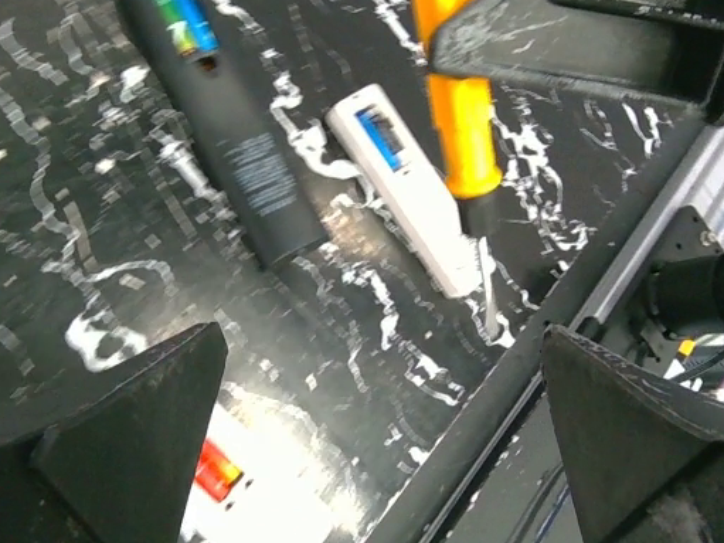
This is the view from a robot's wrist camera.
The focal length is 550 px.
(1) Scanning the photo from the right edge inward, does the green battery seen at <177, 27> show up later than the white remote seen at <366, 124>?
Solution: yes
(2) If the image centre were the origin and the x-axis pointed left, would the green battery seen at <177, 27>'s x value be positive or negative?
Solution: positive
